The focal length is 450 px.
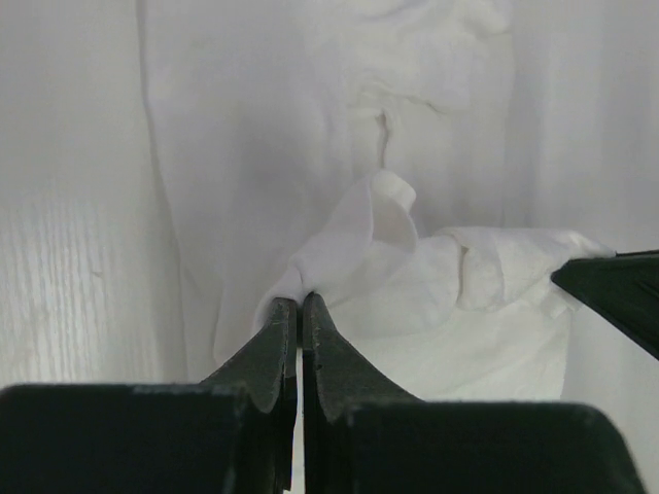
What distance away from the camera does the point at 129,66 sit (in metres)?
0.228

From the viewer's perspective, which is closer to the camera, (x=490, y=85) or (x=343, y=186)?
(x=343, y=186)

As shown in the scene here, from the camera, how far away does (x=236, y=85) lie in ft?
0.822

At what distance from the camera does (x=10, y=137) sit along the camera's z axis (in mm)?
209

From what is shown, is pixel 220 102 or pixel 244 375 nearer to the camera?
pixel 244 375

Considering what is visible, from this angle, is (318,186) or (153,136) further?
(318,186)

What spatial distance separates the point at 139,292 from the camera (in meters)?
0.238

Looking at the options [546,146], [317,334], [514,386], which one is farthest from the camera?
[546,146]

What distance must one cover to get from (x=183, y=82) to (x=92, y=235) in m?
0.096

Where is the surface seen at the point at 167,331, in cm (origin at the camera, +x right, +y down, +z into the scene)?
(-9.2, 4.8, 24.6)

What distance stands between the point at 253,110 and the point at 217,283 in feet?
0.335

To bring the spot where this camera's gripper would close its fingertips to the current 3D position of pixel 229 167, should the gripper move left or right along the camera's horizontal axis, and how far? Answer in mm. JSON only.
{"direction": "left", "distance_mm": 48}

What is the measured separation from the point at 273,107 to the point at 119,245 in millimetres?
117

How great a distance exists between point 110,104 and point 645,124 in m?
0.413

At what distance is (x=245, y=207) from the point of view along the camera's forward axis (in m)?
0.258

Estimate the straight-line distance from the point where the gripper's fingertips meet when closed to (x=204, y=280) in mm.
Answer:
120

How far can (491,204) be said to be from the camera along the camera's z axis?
0.328m

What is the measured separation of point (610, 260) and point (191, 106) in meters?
0.231

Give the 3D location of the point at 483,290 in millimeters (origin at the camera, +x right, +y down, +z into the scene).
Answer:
(71, 20, 209)

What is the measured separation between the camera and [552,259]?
8.92 inches

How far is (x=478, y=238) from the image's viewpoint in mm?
206

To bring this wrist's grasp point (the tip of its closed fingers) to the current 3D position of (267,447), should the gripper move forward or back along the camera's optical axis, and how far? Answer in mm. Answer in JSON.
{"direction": "back", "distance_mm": 103}

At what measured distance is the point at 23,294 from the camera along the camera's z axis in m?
0.216

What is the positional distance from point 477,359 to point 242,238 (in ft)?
0.487

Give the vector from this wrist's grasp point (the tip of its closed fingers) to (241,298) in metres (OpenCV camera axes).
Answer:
(-0.042, 0.012, 0.111)

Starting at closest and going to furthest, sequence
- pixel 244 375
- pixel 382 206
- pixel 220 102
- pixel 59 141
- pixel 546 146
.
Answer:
1. pixel 244 375
2. pixel 382 206
3. pixel 59 141
4. pixel 220 102
5. pixel 546 146

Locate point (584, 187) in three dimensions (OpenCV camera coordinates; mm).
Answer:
(202, -47, 364)
